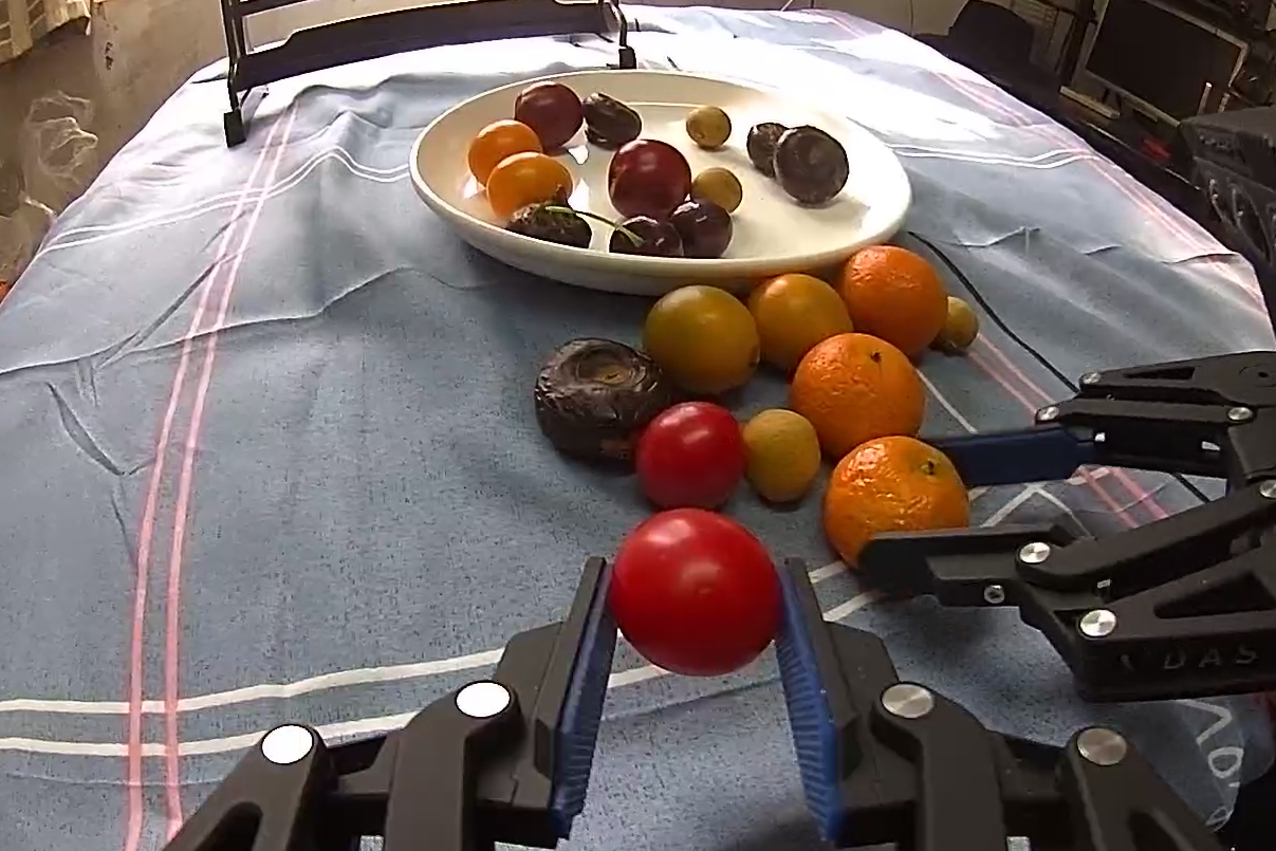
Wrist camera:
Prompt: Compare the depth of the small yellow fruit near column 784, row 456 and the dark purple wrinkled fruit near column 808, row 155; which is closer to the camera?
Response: small yellow fruit

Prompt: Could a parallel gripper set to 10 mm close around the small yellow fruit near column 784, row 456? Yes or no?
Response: no

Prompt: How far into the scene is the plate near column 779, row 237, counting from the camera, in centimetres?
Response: 30.7

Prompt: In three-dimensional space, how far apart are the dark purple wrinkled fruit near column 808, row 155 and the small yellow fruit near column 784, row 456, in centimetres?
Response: 20.3

